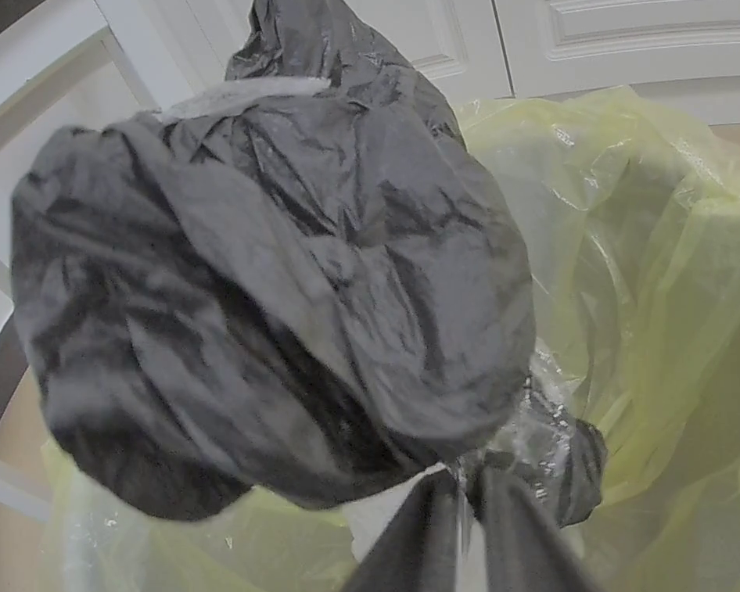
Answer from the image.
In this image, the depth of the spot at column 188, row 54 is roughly 55 cm.
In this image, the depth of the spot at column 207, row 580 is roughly 33 cm.
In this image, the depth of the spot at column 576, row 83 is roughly 43 cm.
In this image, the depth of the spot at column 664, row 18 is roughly 32 cm.
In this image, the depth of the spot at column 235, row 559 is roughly 33 cm.
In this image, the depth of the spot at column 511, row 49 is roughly 42 cm.
